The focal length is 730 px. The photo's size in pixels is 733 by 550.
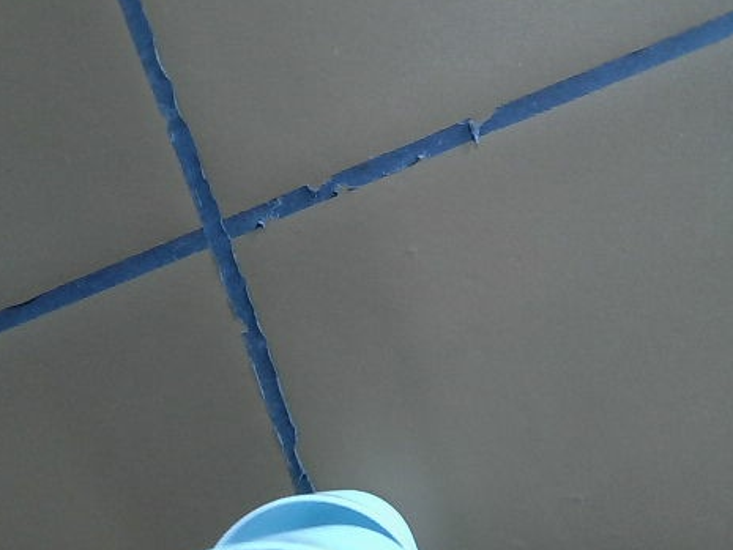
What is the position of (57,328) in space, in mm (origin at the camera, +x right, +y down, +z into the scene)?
(-142, 25, 339)

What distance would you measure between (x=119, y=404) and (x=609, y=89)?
26.0cm

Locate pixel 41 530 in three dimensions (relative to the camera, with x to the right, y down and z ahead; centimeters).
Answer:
(-14.6, 11.5, 32.8)

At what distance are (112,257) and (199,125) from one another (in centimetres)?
7.3

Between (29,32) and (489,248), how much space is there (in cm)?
24.1

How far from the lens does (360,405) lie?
1.038 ft

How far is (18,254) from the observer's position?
0.345 meters

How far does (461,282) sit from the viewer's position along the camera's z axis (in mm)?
317

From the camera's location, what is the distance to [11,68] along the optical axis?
35.6 cm

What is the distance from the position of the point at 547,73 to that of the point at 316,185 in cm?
11.4

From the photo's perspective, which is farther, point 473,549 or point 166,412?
point 166,412

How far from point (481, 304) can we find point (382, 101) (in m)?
0.102

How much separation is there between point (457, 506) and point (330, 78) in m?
0.199

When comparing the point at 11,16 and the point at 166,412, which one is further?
the point at 11,16

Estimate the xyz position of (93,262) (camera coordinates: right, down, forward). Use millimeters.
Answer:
(-125, -6, 340)

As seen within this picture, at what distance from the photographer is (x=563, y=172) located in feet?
1.040

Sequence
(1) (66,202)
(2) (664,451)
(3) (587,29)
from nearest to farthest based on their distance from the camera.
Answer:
(2) (664,451), (3) (587,29), (1) (66,202)

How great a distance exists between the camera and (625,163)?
0.314 m

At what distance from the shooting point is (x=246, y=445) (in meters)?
0.321

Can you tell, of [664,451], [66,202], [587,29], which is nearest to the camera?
[664,451]

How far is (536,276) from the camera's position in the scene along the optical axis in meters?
0.313

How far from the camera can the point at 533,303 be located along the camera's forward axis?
12.28 inches

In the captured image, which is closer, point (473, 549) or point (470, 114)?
point (473, 549)
